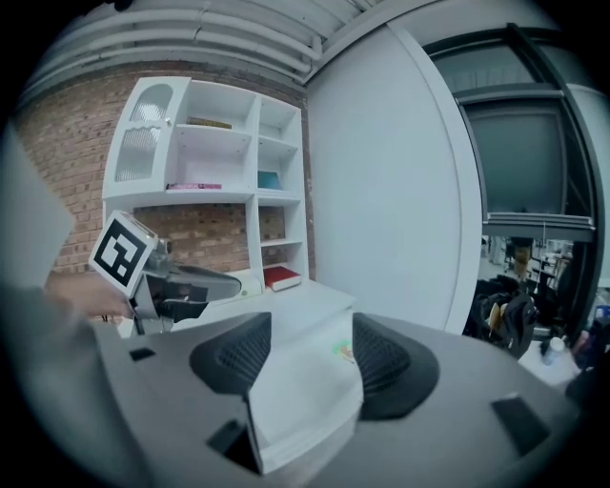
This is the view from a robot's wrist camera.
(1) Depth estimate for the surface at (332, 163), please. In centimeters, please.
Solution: Its depth is about 102.9 centimeters.
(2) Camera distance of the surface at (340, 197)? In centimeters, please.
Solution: Estimated at 100.7 centimeters.
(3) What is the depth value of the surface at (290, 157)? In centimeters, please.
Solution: About 87.5 centimeters from the camera.
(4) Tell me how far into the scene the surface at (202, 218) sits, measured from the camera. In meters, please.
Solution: 0.768 meters.
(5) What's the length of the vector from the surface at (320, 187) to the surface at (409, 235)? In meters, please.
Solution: Looks like 0.781 meters.
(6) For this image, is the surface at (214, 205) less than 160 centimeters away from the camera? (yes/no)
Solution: yes
